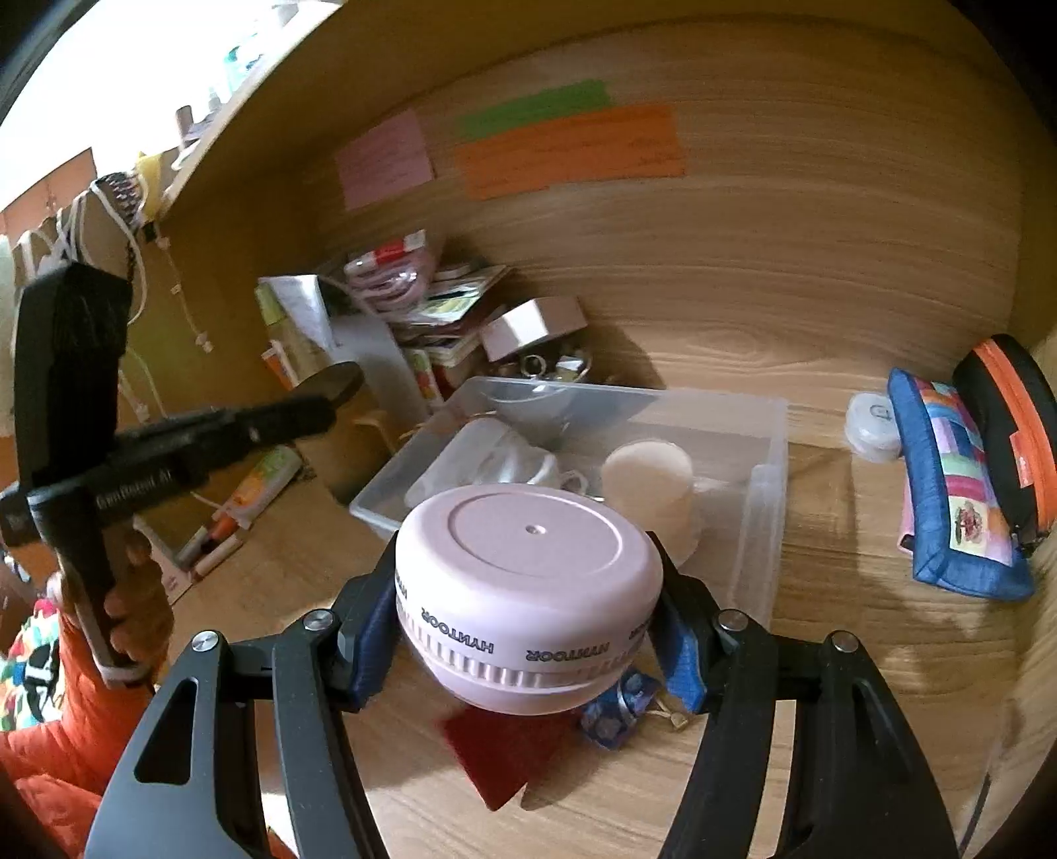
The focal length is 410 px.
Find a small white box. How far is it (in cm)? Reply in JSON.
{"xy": [541, 320], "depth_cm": 32.5}
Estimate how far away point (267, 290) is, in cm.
34.5
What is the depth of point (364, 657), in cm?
6.7
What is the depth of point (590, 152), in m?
0.27
